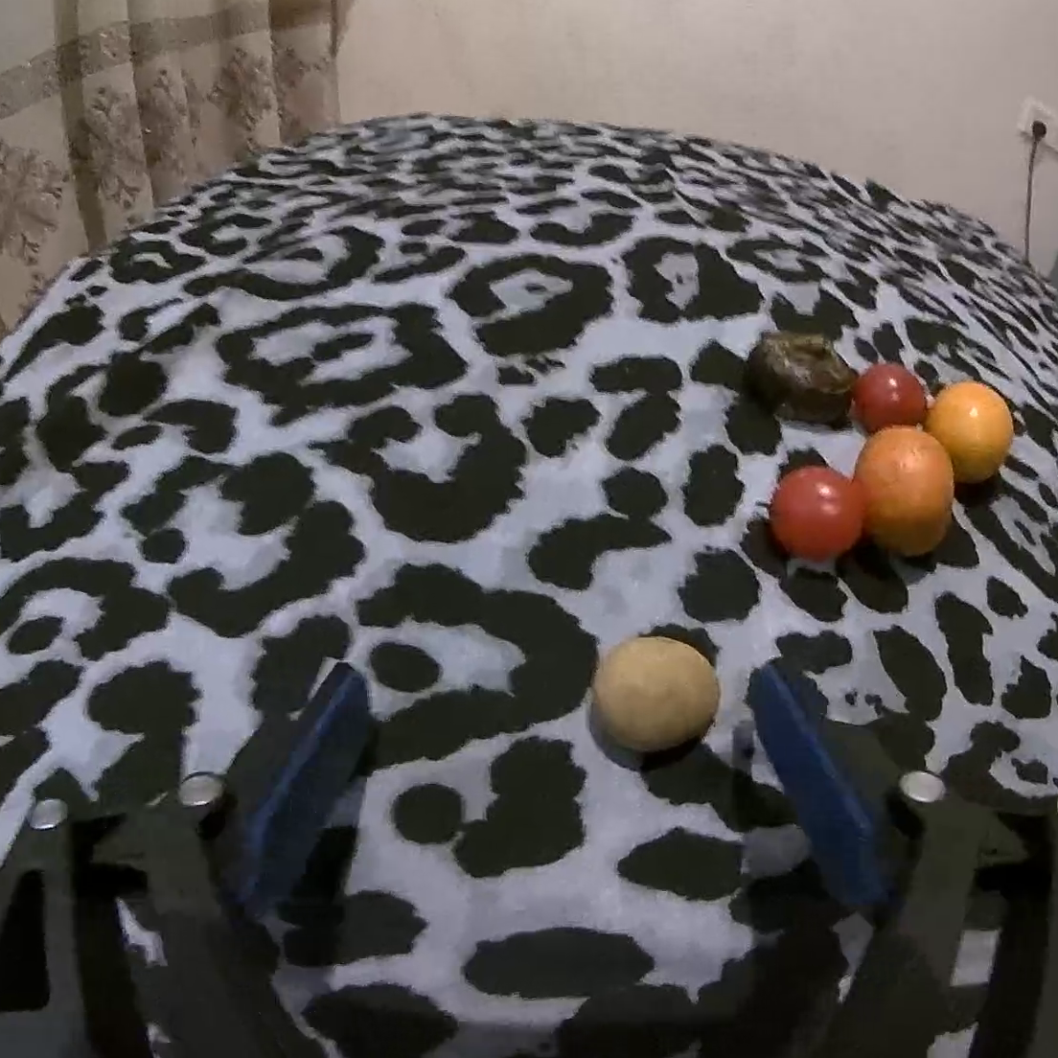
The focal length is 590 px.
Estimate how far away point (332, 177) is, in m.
0.327
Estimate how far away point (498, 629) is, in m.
0.141
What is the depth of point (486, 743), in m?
0.122
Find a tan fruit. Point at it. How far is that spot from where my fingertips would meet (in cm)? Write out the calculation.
Where the fingertips would meet: at (558, 664), depth: about 13.1 cm
Tan fruit: at (655, 693), depth: about 11.4 cm
Ahead = object depth - fingertip depth = 11.4 - 13.1 = -1.7 cm
Right of the fingertips: about 2.0 cm
Down from the fingertips: about 0.2 cm
Straight-line distance = sqrt(ahead^2 + right^2 + down^2) = sqrt((-1.7)^2 + 2.0^2 + 0.2^2) = 2.6 cm
